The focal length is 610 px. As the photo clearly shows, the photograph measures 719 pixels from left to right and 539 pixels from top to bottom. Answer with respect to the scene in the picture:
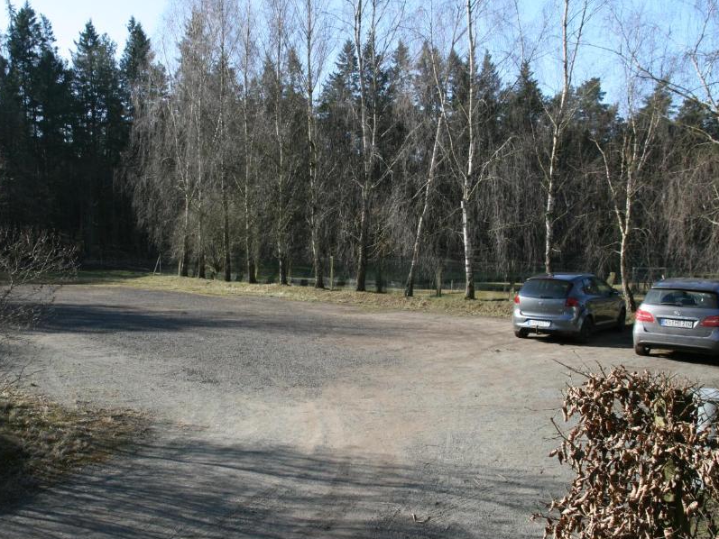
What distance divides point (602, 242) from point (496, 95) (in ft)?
27.4

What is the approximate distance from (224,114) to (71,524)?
104 feet

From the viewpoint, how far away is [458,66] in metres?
25.0

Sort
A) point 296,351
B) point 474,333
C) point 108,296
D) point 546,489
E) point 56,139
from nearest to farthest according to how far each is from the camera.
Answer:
point 546,489 → point 296,351 → point 474,333 → point 108,296 → point 56,139

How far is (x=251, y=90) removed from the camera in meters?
32.9

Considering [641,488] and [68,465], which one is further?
[68,465]

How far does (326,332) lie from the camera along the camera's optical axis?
16.6 meters

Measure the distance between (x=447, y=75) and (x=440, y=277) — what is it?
33.6 ft

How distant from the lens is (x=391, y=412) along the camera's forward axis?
8.39 m

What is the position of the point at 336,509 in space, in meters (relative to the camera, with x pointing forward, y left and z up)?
(5.04, 0.20, -1.97)

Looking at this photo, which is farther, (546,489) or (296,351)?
(296,351)

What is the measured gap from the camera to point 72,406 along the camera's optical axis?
7.85 metres

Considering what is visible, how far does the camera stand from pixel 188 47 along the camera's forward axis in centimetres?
3445

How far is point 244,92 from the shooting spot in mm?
32761

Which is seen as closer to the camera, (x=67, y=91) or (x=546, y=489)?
(x=546, y=489)

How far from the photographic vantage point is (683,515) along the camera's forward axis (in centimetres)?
287

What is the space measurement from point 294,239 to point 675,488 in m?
32.4

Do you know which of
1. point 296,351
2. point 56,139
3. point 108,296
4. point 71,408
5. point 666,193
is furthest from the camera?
point 56,139

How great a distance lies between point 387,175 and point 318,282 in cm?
652

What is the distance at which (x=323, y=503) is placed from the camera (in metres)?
5.17

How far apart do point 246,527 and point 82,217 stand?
186 ft

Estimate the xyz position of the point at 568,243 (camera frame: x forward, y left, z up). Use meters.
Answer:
(30.72, -10.22, 1.27)

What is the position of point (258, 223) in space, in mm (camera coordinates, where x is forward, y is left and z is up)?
(34434, 5744, 2588)
